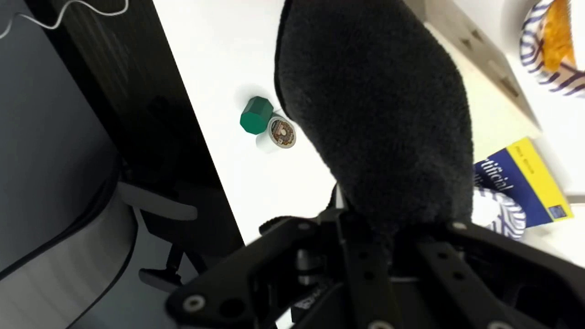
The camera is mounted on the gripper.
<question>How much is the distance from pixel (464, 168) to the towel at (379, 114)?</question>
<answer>~3.9 centimetres.</answer>
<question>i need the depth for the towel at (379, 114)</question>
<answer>~12.4 centimetres.</answer>
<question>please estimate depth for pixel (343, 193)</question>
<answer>~13.4 centimetres.</answer>
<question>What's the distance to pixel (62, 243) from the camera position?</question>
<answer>~100.6 centimetres.</answer>
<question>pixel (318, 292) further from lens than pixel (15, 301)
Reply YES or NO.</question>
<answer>NO.</answer>
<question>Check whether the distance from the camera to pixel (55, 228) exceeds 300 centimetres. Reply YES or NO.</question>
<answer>NO.</answer>
